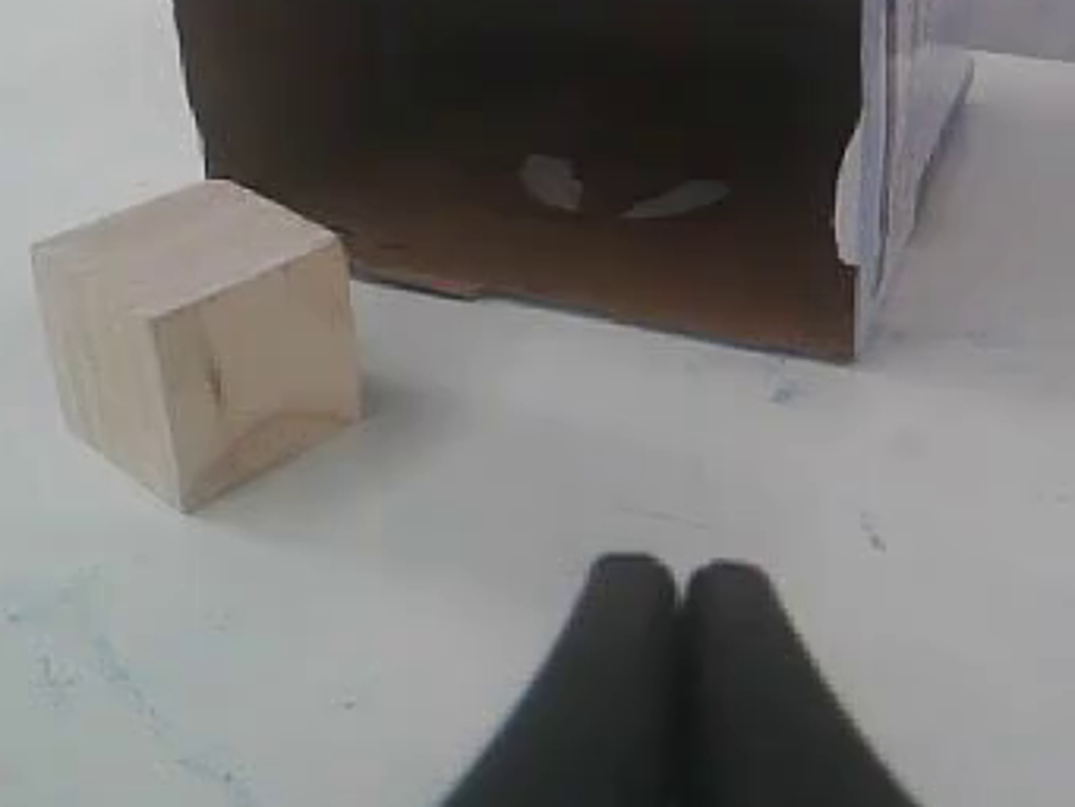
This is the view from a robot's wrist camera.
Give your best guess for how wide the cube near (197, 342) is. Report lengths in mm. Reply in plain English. The real-world width of the cube near (197, 342) is close to 90 millimetres.
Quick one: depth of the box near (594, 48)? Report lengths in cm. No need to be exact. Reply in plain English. The depth of the box near (594, 48) is 69 centimetres.
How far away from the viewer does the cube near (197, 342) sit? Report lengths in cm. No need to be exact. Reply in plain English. In this image, the depth of the cube near (197, 342) is roughly 41 centimetres.
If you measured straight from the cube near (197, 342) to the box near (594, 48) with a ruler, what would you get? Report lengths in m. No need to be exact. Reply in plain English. distance from the cube near (197, 342) to the box near (594, 48) is roughly 0.32 metres
